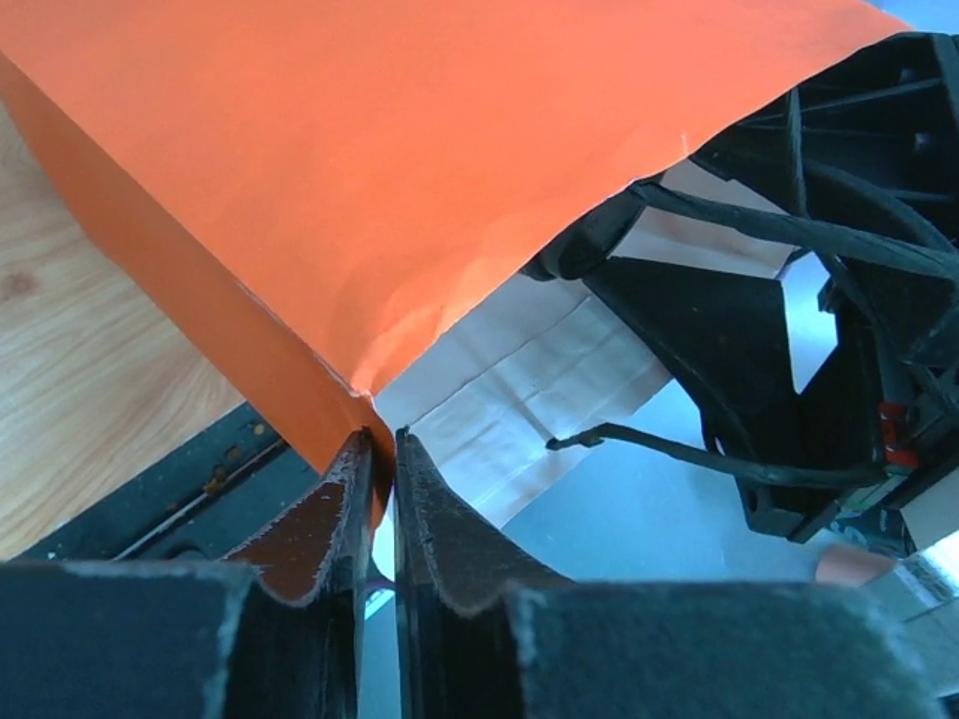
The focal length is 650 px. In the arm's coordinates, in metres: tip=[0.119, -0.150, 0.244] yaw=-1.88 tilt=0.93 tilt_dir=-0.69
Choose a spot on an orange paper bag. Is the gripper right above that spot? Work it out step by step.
Orange paper bag: pixel (318, 158)
Going straight down, the gripper lands at: (190, 375)
Offset right in the picture ≈ -0.019 m (measured in the arm's xy plane; from this camera angle, the point appears right of the landing spot)
Offset up in the picture ≈ 0.061 m
Picture right, in the arm's axes = (cos(yaw), sin(yaw)) = (cos(-1.88), sin(-1.88)) = (-0.304, -0.953)
Picture up, in the arm's axes = (-sin(yaw), cos(yaw)) = (0.953, -0.304)
Move = offset right × picture right + offset up × picture up = -0.019 × (-0.304, -0.953) + 0.061 × (0.953, -0.304) = (0.064, 0.000) m
New position = tip + move = (0.119, -0.150) + (0.064, 0.000) = (0.183, -0.150) m
Length of the move = √(0.064² + 0.000²) = 0.064 m
Lined up (within 0.02 m)? 0.064 ≥ 0.02, so no
